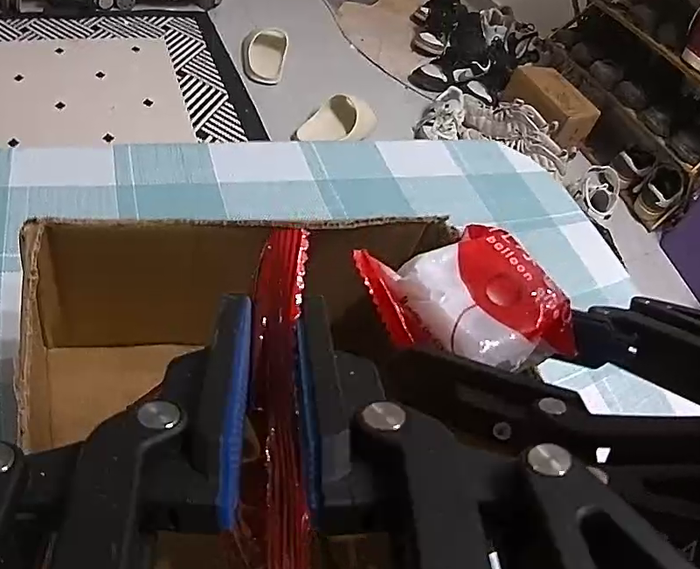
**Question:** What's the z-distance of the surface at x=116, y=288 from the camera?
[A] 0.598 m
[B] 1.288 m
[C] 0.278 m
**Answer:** C

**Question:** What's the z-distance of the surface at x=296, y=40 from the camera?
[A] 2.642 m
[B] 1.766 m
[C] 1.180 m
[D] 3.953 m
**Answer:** B

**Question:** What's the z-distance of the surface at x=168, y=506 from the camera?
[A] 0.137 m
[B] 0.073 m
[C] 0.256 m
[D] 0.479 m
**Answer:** B

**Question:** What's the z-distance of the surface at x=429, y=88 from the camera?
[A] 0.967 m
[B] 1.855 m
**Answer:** B

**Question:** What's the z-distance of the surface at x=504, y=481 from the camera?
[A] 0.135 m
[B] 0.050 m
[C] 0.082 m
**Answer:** C

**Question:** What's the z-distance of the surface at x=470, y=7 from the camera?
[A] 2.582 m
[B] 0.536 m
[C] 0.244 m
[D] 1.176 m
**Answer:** A

